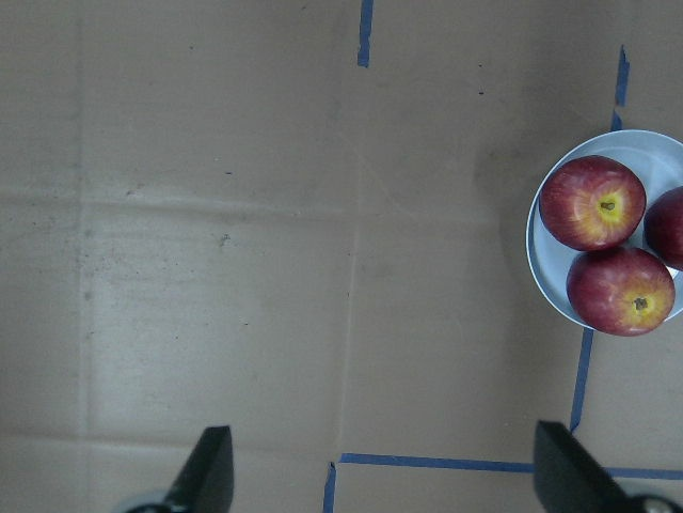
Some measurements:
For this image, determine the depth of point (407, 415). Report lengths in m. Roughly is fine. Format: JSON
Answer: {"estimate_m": 0.49}
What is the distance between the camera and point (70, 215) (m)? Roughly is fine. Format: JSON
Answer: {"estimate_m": 0.45}
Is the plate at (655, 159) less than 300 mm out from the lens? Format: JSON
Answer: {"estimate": false}
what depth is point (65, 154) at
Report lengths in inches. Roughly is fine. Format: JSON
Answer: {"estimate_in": 18}
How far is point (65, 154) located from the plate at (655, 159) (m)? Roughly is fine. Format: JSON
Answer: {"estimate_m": 0.54}
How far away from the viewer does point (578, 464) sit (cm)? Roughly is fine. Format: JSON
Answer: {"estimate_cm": 12}
